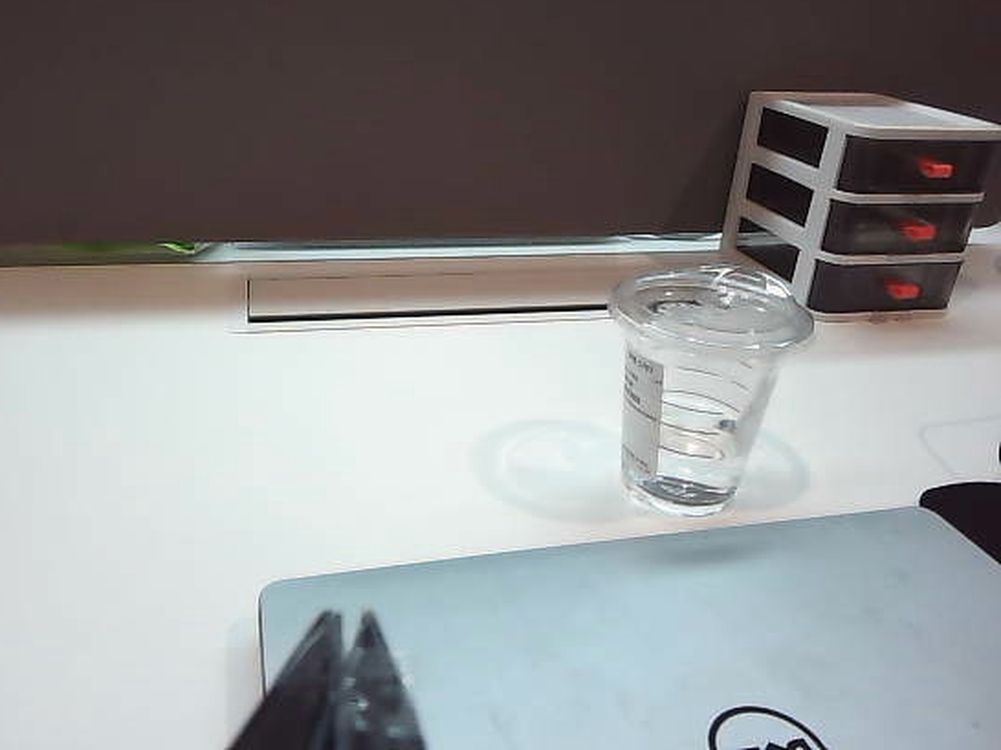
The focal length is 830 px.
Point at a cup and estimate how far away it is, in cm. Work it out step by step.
Position in the image: (706, 393)
Edge pixels: (708, 263), (725, 507)
Apparent size = √((725 − 708)² + (507 − 263)²) = 245 px
Physical size ≈ 12.6 cm
Distance from the camera = focal length × physical size ÷ apparent size = 830 × 12.6 ÷ 245 = 42.7 cm
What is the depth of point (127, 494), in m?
0.421
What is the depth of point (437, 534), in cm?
40.3
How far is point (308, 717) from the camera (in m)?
0.079
